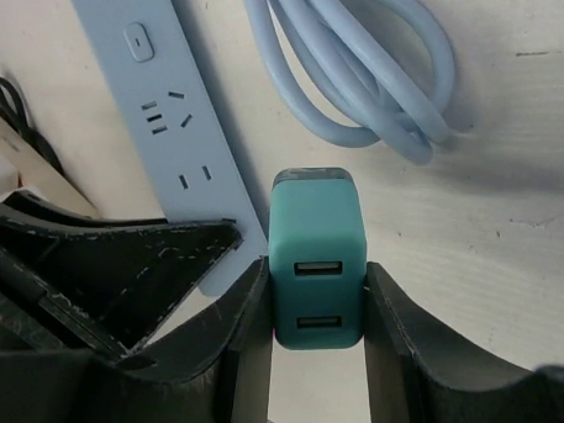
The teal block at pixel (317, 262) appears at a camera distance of 127 mm.
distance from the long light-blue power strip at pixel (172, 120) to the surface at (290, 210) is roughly 137 mm
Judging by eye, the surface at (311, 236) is 126 mm from the camera.
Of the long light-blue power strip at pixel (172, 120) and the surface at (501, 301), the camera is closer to the surface at (501, 301).
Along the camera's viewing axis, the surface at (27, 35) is 417 mm out.
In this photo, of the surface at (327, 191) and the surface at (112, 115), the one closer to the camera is the surface at (327, 191).
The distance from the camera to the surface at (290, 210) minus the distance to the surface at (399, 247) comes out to -78 mm.
